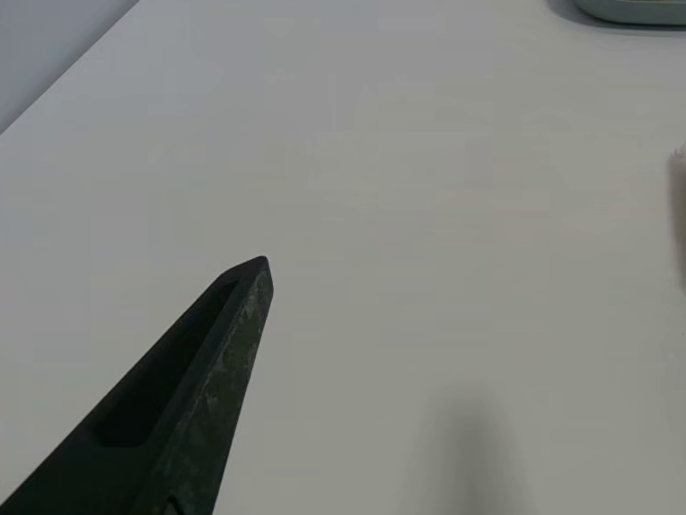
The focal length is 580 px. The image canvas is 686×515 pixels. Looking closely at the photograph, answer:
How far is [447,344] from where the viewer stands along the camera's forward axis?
0.723 ft

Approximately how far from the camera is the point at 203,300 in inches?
4.27

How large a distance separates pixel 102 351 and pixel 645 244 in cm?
23.4

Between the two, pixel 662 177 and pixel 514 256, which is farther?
pixel 662 177

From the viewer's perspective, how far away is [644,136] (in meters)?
0.32

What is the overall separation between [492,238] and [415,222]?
0.04 meters

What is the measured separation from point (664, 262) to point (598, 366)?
0.237 ft

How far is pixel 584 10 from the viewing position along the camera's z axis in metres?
0.44

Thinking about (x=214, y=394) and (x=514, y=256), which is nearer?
(x=214, y=394)

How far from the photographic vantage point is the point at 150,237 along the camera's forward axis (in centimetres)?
28.2

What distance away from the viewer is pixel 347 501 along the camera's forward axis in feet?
0.59

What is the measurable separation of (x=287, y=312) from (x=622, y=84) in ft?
0.92

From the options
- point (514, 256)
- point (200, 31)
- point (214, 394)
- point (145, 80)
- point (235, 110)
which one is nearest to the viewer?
point (214, 394)

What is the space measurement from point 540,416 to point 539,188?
0.14 m

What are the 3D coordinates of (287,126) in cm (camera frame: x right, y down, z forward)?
(-3.0, -7.6, 34.9)

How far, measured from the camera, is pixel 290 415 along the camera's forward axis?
0.20 meters

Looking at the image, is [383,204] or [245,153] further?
[245,153]

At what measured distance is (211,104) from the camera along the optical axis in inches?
14.73

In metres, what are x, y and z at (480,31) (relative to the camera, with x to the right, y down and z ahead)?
(0.106, -0.173, 0.439)

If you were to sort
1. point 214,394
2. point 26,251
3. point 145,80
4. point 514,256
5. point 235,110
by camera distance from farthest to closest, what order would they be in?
point 145,80 → point 235,110 → point 26,251 → point 514,256 → point 214,394

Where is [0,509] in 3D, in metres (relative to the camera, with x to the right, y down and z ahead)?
(-0.038, 0.029, 0.070)

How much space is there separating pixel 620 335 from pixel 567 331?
2.1 cm

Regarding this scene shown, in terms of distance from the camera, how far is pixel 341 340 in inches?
8.93
